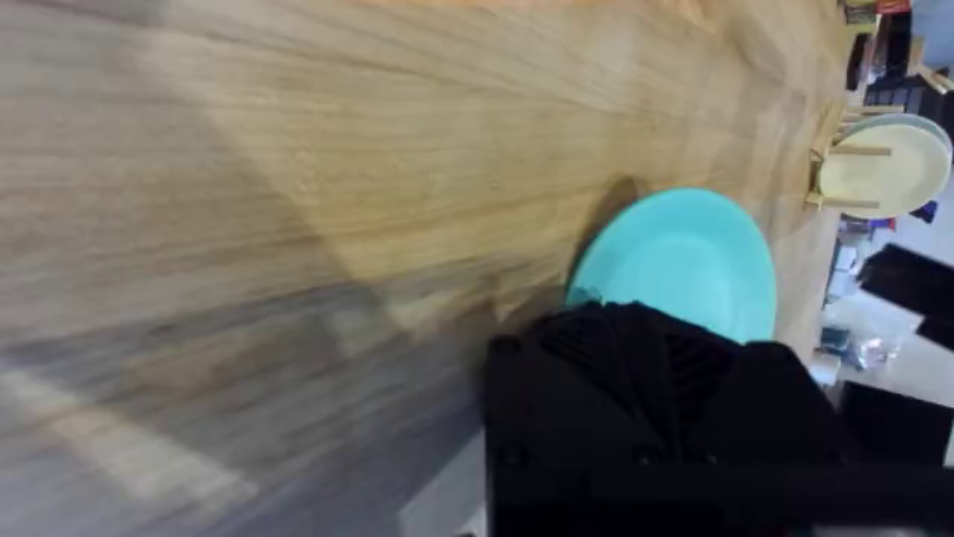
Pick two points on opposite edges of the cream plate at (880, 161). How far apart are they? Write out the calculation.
True size ~ 10.7 cm
Opposite edges: (884, 126), (884, 217)
Size in the image = 217 - 126 = 91 px
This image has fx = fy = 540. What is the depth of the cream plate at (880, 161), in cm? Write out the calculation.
Depth = focal length * true size / size in the image = 540 * 10.7 / 91 = 63.5 cm
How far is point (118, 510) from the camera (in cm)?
8.9
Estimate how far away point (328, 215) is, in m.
0.111
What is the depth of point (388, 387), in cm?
13.4
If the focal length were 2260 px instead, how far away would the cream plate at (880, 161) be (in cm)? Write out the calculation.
Depth = focal length * true size / size in the image = 2260 * 10.7 / 91 = 265.7 cm
